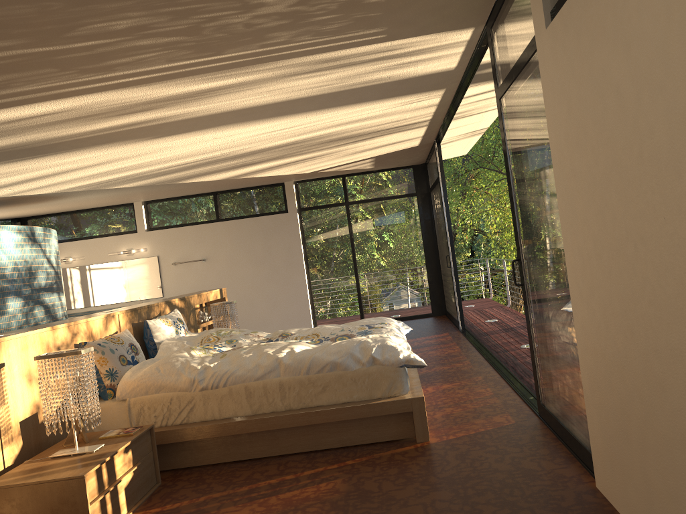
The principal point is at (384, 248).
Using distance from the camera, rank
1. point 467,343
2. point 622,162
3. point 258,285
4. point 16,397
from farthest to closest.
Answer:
point 258,285 → point 467,343 → point 16,397 → point 622,162

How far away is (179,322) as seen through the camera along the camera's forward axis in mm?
4898

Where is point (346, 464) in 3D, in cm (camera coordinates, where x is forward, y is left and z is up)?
(330, 21, -121)

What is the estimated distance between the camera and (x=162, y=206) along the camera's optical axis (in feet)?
31.6

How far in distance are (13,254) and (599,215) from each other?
4.33 m

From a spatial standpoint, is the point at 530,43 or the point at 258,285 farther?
the point at 258,285

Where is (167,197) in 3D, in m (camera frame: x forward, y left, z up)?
(9.18, 3.36, 0.79)

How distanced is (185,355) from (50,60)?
2.04 metres

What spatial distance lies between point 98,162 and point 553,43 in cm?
327

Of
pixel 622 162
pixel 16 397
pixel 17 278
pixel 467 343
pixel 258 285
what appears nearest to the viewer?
pixel 622 162

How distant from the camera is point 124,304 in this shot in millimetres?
9538

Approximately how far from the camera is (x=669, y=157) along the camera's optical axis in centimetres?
157

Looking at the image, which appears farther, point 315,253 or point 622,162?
point 315,253

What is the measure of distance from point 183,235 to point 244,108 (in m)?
6.09

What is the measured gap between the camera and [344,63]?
3650mm

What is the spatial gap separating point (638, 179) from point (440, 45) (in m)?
2.39

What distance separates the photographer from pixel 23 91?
2730 millimetres

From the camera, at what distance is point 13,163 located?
3.69m

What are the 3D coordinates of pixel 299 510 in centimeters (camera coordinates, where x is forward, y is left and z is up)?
(278, 40, -123)

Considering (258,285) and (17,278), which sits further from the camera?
(258,285)

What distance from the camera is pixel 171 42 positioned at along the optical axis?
2678mm

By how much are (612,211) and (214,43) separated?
77.8 inches

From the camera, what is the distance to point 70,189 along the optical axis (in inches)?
185
